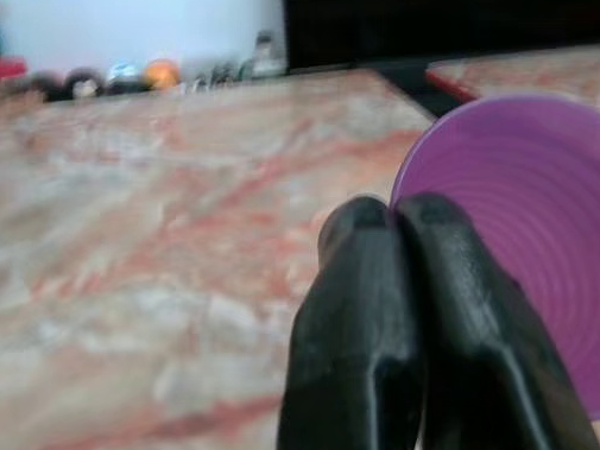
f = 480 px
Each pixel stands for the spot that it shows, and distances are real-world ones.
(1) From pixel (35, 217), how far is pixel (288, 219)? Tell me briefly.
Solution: I get 0.266 m.
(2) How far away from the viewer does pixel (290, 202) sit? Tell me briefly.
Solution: Its depth is about 0.491 m.
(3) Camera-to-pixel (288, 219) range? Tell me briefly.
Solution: It's about 0.460 m away.
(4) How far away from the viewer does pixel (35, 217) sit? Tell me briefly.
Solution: Around 0.508 m.
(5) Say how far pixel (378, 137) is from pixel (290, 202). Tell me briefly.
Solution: Looks like 0.205 m.
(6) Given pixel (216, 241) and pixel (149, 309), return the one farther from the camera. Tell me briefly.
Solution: Pixel (216, 241), I'd say.
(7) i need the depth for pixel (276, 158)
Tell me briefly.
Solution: Pixel (276, 158) sits about 0.592 m away.
